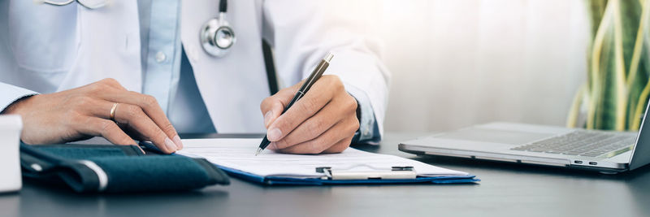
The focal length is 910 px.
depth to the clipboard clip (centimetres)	76.0
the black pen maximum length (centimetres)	13.2
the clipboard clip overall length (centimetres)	8.4
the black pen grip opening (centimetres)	0.9
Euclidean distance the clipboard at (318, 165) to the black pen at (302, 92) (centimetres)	14.9
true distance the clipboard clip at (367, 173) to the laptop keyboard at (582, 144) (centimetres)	35.1
